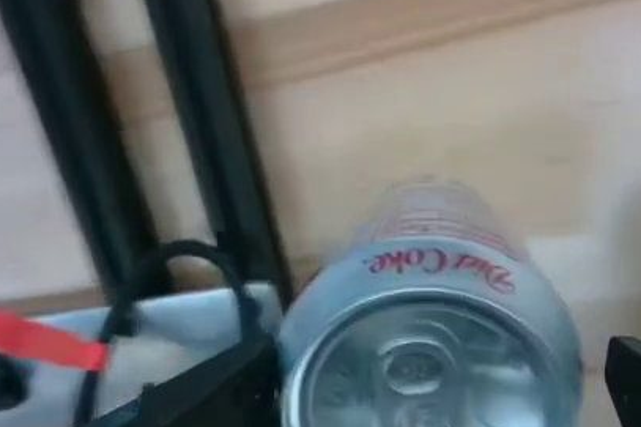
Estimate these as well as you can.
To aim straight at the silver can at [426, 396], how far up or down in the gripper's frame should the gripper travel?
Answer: Move 0.2 centimetres down.
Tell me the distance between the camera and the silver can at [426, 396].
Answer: About 10.0 centimetres.
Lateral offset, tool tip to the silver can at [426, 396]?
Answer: 0.5 centimetres to the left.
